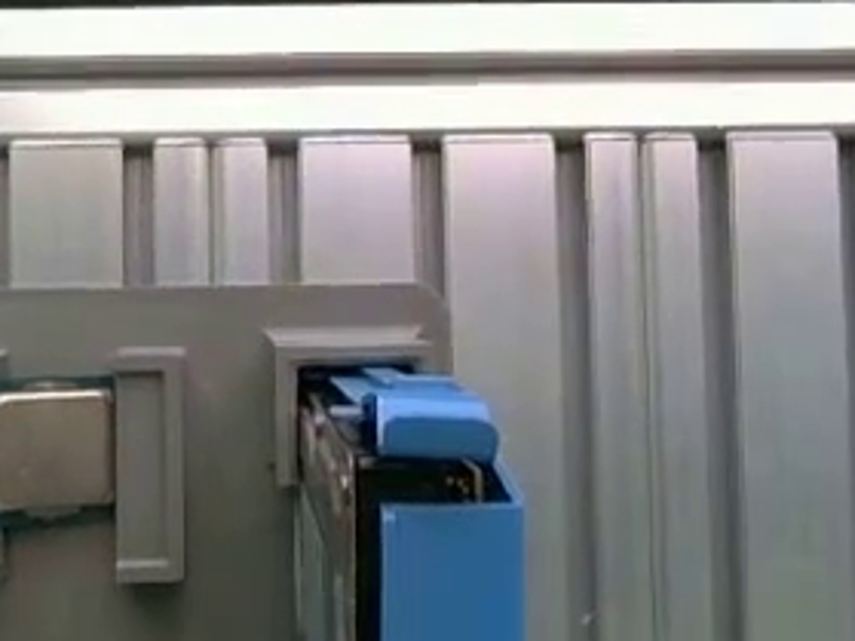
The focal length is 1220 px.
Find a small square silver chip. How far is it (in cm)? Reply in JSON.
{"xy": [47, 446], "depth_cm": 31.0}
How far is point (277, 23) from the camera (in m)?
0.335
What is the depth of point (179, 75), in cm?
33.6
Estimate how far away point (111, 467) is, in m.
0.314
